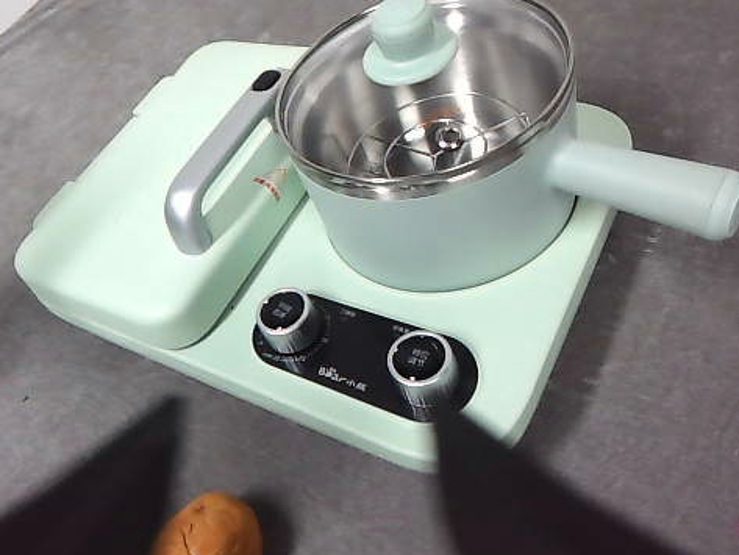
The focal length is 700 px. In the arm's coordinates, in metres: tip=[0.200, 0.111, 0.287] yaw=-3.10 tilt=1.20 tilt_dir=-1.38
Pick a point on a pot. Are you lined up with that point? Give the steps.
Pot: at (438, 143)
Going straight down, the gripper lands: below the image
Gap right in the image ≈ 0.029 m
Gap up in the image ≈ 0.245 m
Image right, in the arm's axes = (cos(yaw), sin(yaw)) = (cos(-3.10), sin(-3.10)) = (-0.999, -0.042)
Image up, in the arm's axes = (-sin(yaw), cos(yaw)) = (0.042, -0.999)
Move = gap right * image right + gap up * image up = 0.029 * (-0.999, -0.042) + 0.245 * (0.042, -0.999) = (-0.019, -0.246) m
Goal = tip + move = (0.200, 0.111) + (-0.019, -0.246) = (0.181, -0.135) m
Distance to move = sqrt((-0.019)^2 + (-0.246)^2) = 0.247 m
Lined up (within 0.02 m)? 0.247 >= 0.02, so no
